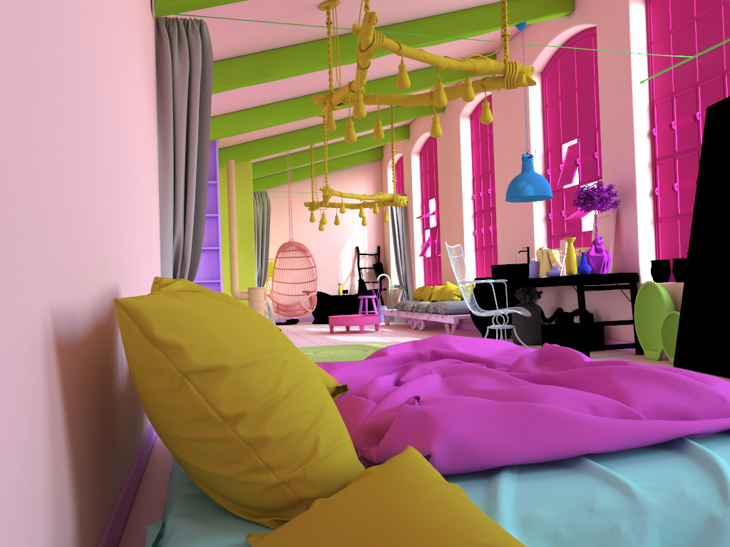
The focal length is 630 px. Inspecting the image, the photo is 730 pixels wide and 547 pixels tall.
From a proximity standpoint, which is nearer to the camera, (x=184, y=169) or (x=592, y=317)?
(x=184, y=169)

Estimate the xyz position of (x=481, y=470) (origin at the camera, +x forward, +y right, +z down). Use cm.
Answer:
(173, 32, 52)

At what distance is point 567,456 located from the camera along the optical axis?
1.78 metres

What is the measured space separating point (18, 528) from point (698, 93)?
6.30 metres

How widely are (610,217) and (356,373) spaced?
483 cm

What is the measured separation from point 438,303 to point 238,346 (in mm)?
8421

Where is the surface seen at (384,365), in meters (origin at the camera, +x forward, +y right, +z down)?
(2.79, 0.09, 0.37)

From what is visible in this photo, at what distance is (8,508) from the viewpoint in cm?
95

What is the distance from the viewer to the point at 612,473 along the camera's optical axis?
171cm

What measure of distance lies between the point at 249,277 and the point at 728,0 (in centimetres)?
814

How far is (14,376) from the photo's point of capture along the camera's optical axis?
100 cm

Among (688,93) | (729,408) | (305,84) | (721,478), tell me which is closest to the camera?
(721,478)

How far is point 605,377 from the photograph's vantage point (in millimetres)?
2169

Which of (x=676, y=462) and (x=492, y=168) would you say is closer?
(x=676, y=462)

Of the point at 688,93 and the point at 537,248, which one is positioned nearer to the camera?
the point at 688,93

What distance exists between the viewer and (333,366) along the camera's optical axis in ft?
9.66

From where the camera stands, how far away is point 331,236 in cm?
1493

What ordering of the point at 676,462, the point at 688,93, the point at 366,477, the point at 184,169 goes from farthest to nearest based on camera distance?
1. the point at 688,93
2. the point at 184,169
3. the point at 676,462
4. the point at 366,477

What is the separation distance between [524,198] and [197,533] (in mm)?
6535

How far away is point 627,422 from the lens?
6.16 feet

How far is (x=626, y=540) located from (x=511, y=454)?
0.35 meters

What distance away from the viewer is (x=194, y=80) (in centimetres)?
451

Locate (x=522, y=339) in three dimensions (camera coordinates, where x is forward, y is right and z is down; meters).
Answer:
(7.56, 1.89, 0.70)
